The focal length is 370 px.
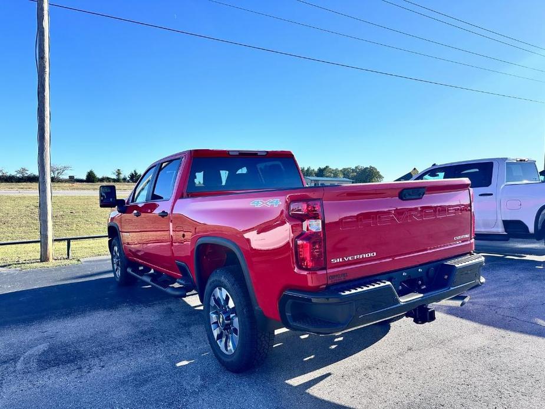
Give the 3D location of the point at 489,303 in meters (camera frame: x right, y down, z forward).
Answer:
(2.77, 1.26, 4.75)

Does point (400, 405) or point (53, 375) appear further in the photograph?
point (53, 375)

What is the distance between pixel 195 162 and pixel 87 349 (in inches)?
88.1

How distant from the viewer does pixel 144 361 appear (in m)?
3.40

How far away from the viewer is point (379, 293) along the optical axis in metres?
2.53

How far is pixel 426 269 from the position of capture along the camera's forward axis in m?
3.04

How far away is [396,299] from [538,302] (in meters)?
3.29

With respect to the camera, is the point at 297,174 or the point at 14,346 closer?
the point at 14,346

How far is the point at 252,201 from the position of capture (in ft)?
9.24

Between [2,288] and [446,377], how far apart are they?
6.89 metres

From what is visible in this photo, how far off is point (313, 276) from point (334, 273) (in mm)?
165

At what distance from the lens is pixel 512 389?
2.72 meters

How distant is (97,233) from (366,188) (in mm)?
16919

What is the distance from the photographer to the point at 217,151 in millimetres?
4457

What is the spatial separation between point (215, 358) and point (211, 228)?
1217 millimetres

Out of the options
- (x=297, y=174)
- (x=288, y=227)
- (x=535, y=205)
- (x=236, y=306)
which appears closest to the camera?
(x=288, y=227)

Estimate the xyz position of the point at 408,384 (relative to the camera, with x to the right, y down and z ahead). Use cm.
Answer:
(103, 137, 283)

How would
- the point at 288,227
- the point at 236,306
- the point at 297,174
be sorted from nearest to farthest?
1. the point at 288,227
2. the point at 236,306
3. the point at 297,174

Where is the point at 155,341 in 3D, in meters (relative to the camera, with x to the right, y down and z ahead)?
(-1.22, 1.43, 3.86)

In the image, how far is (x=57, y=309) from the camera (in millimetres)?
5055

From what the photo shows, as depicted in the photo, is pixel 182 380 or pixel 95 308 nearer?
pixel 182 380

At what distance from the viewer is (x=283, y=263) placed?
253 centimetres

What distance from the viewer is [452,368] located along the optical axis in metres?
3.07
